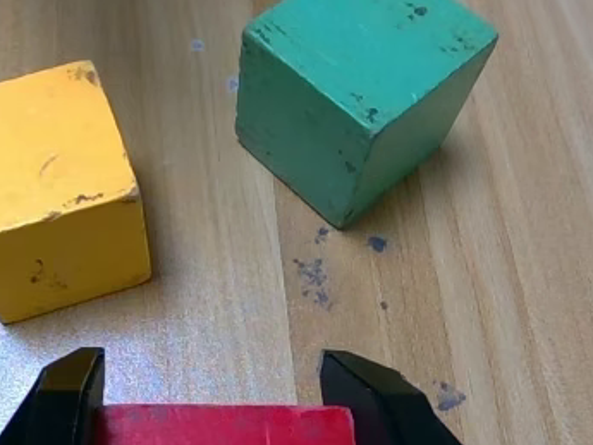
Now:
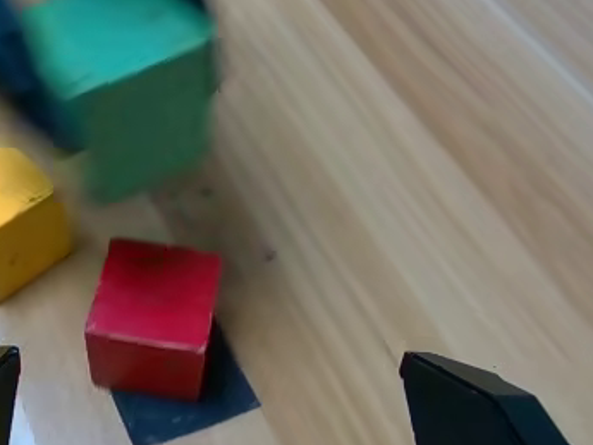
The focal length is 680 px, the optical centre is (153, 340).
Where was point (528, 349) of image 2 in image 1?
out of view
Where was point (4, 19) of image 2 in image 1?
out of view
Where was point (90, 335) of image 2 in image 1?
out of view
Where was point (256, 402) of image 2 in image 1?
out of view
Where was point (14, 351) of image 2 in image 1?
on the gripper
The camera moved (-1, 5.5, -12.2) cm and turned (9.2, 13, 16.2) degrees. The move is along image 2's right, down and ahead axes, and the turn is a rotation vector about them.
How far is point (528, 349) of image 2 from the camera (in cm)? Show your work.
Match in image 1: out of view, so can't triangulate
Depth by eye: about 25.3 cm
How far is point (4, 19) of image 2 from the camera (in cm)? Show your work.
Match in image 1: out of view, so can't triangulate
Depth by eye: about 17.1 cm
